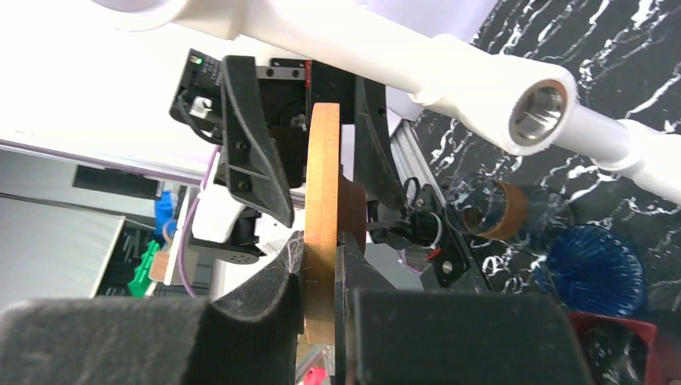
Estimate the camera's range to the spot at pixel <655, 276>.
32.9 centimetres
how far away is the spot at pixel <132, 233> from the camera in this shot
285.8 centimetres
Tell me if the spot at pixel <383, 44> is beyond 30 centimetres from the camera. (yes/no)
No
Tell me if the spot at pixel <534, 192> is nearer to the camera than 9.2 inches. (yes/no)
No
